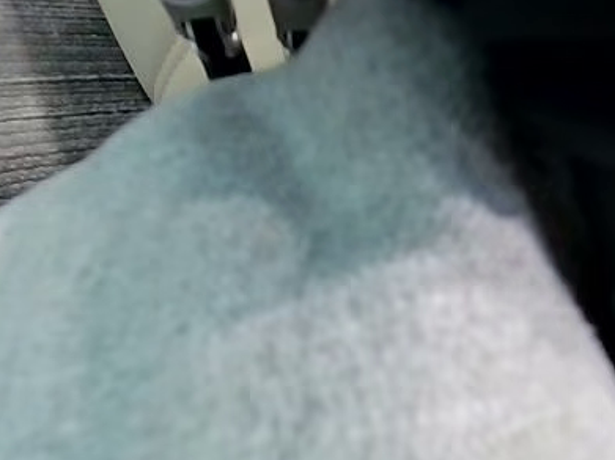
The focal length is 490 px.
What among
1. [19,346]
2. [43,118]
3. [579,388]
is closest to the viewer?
[579,388]

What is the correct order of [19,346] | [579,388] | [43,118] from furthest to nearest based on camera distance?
[43,118] > [19,346] > [579,388]

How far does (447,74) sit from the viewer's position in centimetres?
6.7

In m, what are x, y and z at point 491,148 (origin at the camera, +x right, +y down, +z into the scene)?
(0.024, -0.011, 0.064)

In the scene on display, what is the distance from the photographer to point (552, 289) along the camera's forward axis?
6.1 cm

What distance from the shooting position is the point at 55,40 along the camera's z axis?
1.896ft

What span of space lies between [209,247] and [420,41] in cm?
4.1

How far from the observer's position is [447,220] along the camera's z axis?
6.2 centimetres

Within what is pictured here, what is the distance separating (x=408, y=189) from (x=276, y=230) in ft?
0.064

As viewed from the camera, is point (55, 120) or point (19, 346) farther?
point (55, 120)

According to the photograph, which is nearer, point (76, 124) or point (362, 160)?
point (362, 160)

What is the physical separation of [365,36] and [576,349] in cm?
5.1

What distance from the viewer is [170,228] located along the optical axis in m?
0.078

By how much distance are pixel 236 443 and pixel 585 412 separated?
4.4 centimetres

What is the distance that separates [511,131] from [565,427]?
0.129 feet

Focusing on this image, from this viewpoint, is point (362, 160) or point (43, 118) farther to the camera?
point (43, 118)

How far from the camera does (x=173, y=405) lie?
0.065 meters

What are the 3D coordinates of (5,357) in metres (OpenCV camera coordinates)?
(-0.046, 0.020, 0.079)

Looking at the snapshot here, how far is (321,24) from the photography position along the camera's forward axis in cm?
8.0

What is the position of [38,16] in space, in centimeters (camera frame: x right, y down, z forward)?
(-27.3, -21.7, 57.3)

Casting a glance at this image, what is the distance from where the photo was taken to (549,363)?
2.25 inches

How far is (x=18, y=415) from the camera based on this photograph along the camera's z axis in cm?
7.3
